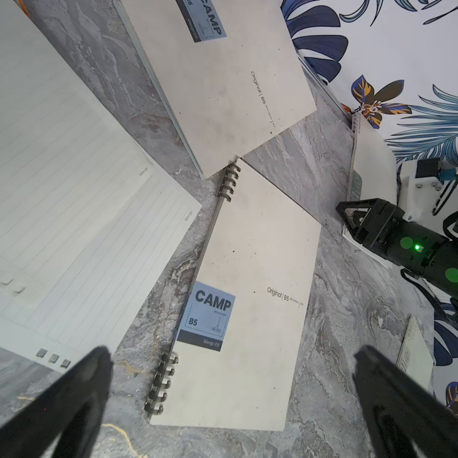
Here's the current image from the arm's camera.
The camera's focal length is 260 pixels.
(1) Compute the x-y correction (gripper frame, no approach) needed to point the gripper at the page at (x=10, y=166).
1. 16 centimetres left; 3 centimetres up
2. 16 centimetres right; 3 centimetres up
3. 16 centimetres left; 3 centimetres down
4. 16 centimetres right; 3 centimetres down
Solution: 1
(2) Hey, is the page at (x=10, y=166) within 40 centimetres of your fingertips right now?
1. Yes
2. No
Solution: 1
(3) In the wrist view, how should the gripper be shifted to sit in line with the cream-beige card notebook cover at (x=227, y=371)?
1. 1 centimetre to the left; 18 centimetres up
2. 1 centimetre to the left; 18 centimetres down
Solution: 2
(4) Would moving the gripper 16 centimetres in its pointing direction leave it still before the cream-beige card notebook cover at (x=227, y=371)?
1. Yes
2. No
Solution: 2
